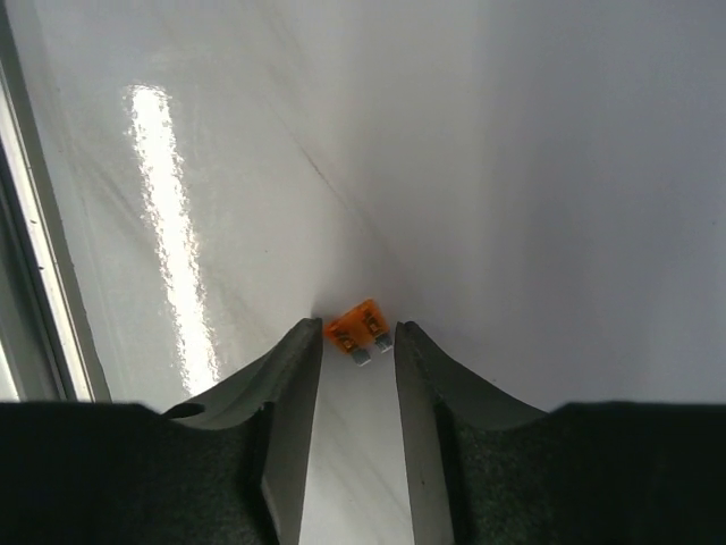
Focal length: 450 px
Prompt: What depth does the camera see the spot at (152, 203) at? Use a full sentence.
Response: The spot at (152, 203) appears at a camera distance of 0.138 meters.

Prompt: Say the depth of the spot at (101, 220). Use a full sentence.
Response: The distance from the camera to the spot at (101, 220) is 0.139 meters.

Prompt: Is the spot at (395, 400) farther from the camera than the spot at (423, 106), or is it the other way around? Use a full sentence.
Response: Looking at the spot at (395, 400) and the spot at (423, 106), the one further back is the spot at (395, 400).

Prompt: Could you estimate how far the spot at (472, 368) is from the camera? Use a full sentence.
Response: From the lens, the spot at (472, 368) is about 0.159 meters away.

